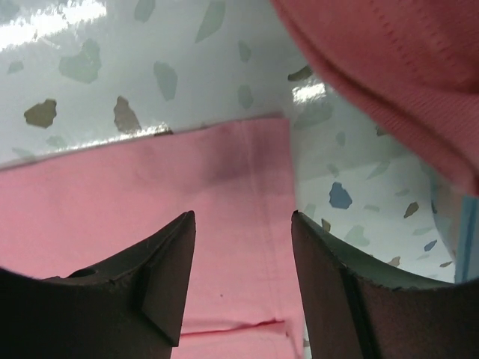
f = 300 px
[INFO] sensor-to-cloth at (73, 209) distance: 17.3 cm
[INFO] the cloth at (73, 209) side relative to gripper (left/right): left
